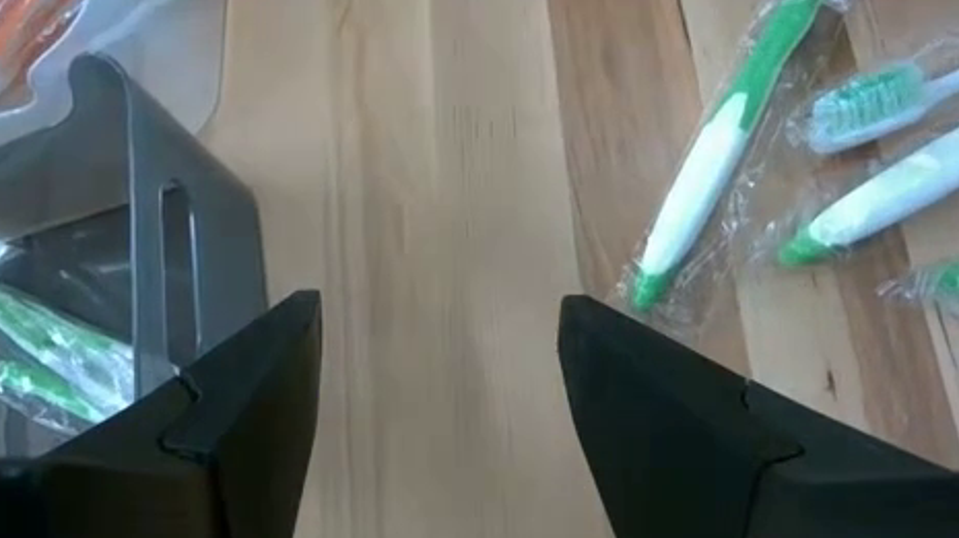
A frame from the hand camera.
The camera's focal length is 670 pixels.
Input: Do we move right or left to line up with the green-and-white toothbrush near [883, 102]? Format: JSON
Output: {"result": "right"}
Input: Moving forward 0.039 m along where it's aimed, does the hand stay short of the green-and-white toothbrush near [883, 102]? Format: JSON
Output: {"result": true}
